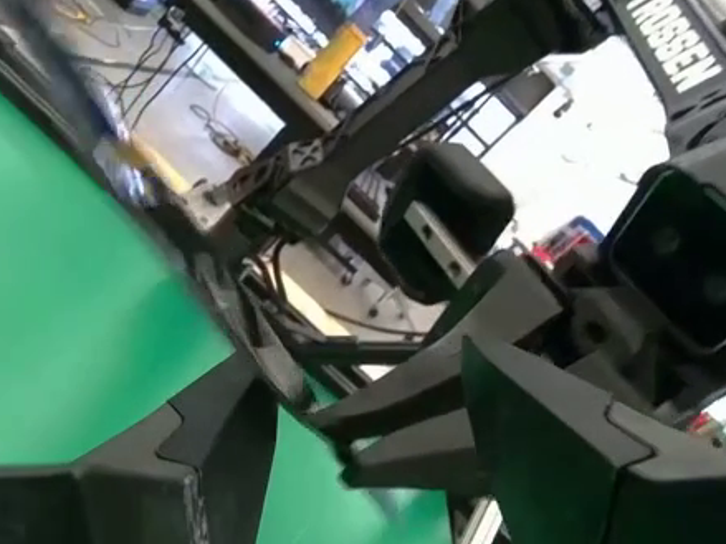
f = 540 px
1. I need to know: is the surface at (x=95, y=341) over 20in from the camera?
No
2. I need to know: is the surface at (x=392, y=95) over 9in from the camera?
Yes
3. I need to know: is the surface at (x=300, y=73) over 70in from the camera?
No
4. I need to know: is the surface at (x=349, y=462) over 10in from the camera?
No
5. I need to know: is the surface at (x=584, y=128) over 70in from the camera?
Yes
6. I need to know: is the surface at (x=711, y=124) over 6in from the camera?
Yes
